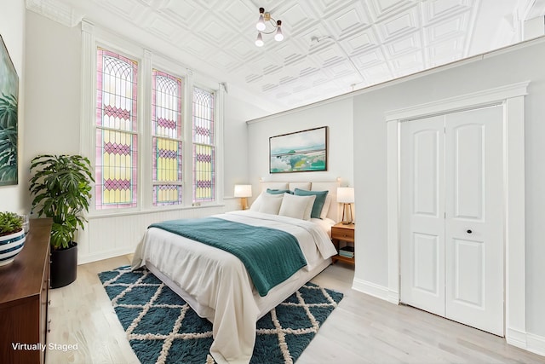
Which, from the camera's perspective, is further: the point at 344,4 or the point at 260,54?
the point at 260,54

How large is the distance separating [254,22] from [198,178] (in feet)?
9.44

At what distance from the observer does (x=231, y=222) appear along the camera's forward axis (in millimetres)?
3002

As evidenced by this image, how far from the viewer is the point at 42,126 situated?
2789 mm

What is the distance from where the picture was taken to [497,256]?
5.92ft

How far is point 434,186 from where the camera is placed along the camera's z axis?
2107 mm

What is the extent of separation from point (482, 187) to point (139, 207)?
14.3ft

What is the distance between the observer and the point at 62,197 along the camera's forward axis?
2.51 metres

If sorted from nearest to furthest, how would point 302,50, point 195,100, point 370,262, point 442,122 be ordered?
point 442,122, point 370,262, point 302,50, point 195,100

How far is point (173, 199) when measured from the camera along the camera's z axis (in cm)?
416

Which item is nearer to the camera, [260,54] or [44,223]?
[44,223]

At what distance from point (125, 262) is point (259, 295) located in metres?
2.38

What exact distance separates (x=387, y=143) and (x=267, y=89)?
3.38 m

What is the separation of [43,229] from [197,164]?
2867mm

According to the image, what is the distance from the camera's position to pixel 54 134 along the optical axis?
2.89 m

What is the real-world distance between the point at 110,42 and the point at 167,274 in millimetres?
3448

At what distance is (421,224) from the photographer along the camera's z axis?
7.13 ft

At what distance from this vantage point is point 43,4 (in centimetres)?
275

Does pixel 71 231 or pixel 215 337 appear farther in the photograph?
pixel 71 231

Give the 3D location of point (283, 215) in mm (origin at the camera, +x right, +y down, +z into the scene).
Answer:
(183, 529, 3578)

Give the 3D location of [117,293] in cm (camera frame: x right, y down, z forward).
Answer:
(-161, 116, 234)

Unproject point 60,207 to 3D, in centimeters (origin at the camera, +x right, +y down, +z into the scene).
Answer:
(-237, 28, 250)

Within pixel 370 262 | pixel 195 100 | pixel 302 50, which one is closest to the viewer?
pixel 370 262
